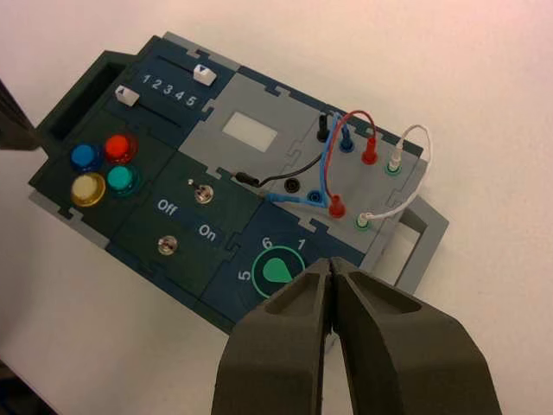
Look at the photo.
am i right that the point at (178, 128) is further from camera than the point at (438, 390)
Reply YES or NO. YES
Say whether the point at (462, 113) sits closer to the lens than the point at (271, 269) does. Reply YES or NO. NO
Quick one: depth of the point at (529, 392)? 30.9 centimeters
